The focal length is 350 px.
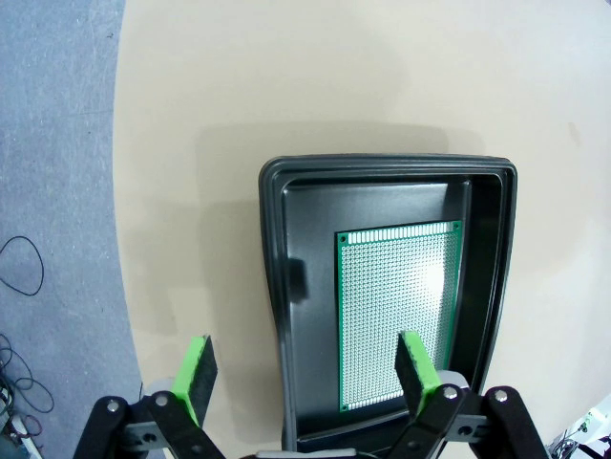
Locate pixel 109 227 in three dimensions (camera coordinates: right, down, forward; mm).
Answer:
(-568, -21, 890)

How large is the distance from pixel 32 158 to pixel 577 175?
1189mm

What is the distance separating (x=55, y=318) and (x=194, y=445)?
116.2cm

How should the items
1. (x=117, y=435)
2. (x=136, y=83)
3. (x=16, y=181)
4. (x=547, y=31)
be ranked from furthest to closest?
(x=16, y=181)
(x=547, y=31)
(x=136, y=83)
(x=117, y=435)

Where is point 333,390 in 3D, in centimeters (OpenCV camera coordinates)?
(1.8, 9.7, 19.9)

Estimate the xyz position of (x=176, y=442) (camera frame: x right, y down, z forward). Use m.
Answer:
(-0.036, 0.057, 0.079)

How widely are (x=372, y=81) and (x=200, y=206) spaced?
0.352 feet

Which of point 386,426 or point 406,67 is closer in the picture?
point 406,67

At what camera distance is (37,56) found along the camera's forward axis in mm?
699

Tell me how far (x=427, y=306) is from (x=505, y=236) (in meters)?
0.065

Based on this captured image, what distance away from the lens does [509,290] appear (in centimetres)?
22.7

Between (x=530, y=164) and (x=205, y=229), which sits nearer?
(x=205, y=229)

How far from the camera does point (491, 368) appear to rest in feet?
0.795

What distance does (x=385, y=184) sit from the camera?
176 millimetres

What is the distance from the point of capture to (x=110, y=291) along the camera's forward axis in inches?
36.83

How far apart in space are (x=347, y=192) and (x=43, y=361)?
1.298 meters

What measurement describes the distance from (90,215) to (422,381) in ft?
3.353

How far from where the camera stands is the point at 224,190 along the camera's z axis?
0.158 m

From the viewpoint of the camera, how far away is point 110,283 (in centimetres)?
93.0

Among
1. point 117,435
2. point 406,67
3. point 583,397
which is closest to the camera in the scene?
point 117,435

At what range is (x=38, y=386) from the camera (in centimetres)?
92.3

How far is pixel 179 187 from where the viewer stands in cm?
15.2

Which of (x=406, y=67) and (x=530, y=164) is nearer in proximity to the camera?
(x=406, y=67)
